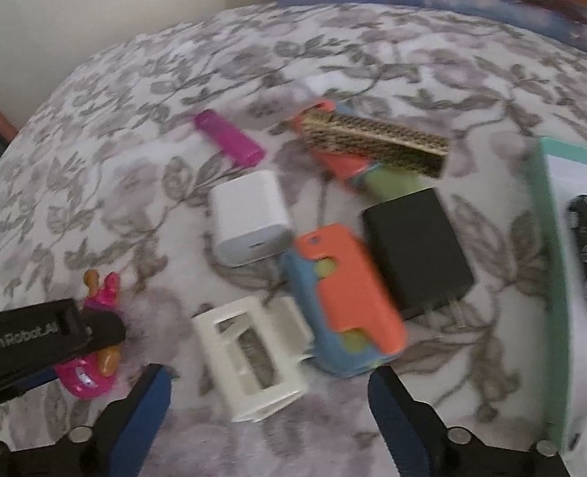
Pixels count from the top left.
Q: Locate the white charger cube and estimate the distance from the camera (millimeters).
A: (250, 219), 170 millimetres
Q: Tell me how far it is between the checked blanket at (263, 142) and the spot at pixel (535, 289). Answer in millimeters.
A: not in the image
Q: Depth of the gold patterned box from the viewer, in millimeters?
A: 169
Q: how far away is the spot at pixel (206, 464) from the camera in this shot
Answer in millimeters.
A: 131
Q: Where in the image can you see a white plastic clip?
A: (250, 358)
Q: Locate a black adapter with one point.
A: (418, 251)
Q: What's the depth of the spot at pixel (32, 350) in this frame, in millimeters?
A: 77
